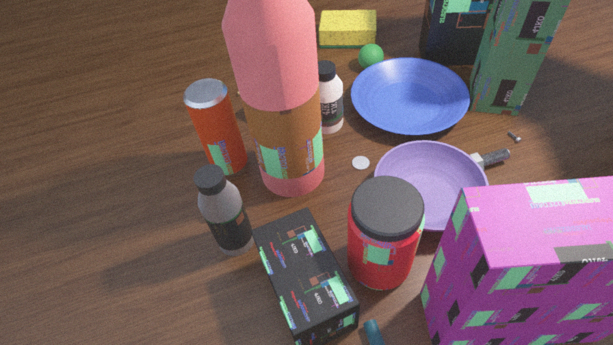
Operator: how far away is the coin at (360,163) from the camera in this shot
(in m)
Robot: Close to 0.552 m.
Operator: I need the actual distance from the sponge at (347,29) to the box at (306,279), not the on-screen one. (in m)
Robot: I'd say 0.478 m.
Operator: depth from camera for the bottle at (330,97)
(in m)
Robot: I'd estimate 0.539 m.
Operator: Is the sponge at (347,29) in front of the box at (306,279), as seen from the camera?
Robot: no
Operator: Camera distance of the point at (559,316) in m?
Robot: The camera is 0.323 m from the point at (559,316).
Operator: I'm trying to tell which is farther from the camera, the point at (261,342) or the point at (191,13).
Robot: I think the point at (191,13).
